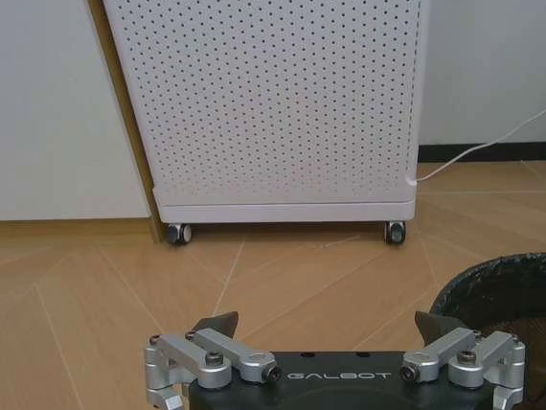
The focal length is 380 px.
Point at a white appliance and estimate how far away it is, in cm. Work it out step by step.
Pixel: (278, 104)
Endpoints: (137, 120), (418, 120)
Size in the image = 418 − 137 = 281 px
Actual size ≈ 51.6 cm
Distance = focal length × actual size / size in the image = 380 × 51.6 / 281 = 69.8 cm
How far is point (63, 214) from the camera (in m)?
0.804
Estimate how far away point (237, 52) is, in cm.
62.8
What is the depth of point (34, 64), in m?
0.648
